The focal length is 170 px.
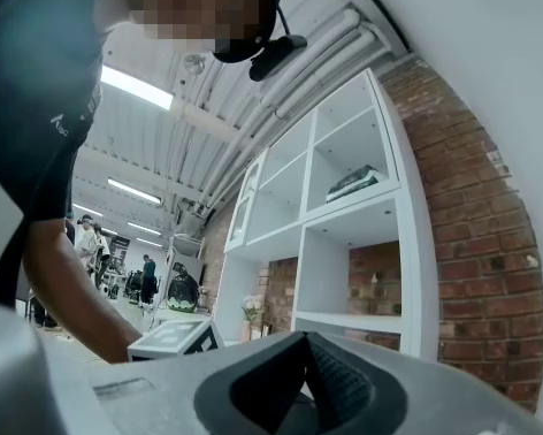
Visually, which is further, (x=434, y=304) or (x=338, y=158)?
(x=338, y=158)

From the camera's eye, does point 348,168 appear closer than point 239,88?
Yes

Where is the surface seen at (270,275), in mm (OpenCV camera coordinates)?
(-11, 390, 1136)

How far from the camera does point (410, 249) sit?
0.223 meters

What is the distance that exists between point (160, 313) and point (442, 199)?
80.40 inches

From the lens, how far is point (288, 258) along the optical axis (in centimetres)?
103.8

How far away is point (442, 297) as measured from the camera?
31.7cm

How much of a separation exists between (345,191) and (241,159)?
1.885 meters

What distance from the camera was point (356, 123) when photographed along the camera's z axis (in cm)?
50.7

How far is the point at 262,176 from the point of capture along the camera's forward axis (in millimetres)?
1018

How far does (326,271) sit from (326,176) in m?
0.351

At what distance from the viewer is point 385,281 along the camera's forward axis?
1.609 feet

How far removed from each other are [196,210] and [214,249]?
1241mm

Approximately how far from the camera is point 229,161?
7.599 feet

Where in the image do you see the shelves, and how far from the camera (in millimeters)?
[336, 250], 539 millimeters

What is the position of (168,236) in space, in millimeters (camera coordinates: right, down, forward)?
(-3262, 520, 5266)

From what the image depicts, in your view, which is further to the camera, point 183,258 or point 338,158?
point 183,258

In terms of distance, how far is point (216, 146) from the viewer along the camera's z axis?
2522 millimetres
